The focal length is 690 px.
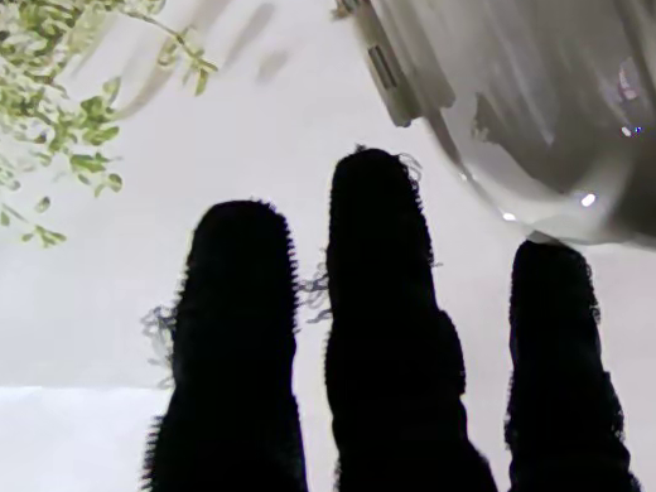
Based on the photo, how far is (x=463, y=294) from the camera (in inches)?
12.91

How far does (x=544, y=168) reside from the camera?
94 mm

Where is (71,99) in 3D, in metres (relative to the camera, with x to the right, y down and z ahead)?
(-0.104, -0.063, 0.324)

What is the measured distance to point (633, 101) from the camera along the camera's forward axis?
0.083 metres

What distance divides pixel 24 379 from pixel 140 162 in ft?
0.348

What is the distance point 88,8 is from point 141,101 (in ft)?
0.143

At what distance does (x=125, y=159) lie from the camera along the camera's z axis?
1.078 ft

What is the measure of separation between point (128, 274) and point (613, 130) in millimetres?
280

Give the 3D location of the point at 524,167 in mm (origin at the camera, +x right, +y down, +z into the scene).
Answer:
(28, -11, 96)

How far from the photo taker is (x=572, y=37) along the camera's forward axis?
8.5 centimetres

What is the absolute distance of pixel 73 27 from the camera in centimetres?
31.9

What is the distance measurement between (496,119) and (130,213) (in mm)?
259

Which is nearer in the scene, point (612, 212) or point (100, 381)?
point (612, 212)

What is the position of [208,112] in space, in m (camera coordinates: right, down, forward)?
(-0.050, -0.059, 0.322)

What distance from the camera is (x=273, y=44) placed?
31.5cm

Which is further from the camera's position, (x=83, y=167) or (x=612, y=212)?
(x=83, y=167)

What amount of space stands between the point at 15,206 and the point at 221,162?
0.277ft

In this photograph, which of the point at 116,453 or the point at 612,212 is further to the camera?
the point at 116,453

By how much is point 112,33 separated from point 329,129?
3.85 inches

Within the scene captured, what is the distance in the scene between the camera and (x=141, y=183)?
33.0cm

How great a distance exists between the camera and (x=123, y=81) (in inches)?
12.69
